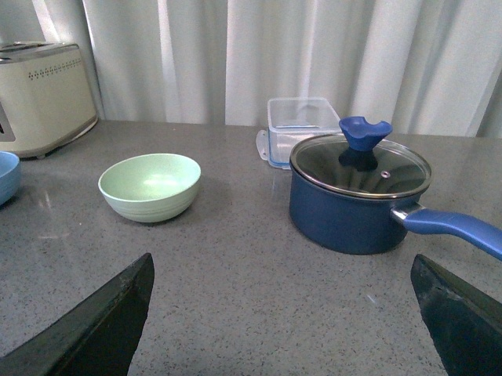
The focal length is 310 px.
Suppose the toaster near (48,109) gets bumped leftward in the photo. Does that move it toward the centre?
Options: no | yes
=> no
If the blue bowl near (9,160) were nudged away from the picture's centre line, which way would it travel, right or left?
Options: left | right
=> left
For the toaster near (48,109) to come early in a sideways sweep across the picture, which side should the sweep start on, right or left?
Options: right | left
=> left
